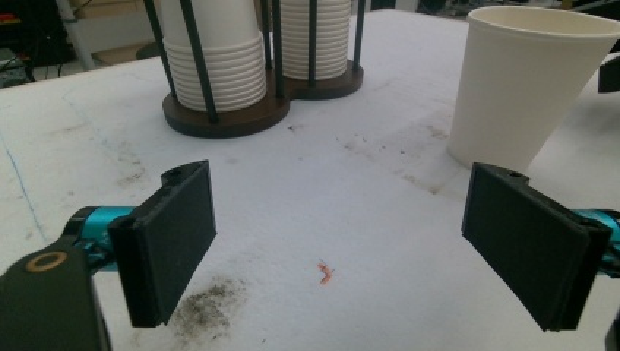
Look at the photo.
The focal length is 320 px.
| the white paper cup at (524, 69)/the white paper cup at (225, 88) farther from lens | The white paper cup at (225, 88). |
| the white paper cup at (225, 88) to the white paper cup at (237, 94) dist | 1.1 cm. |
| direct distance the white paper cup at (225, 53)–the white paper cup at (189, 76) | 3.5 cm. |
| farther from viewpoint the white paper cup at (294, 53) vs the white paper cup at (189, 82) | The white paper cup at (294, 53). |
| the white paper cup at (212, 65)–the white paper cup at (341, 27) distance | 13.0 cm. |
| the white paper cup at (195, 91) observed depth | 24.2 cm. |
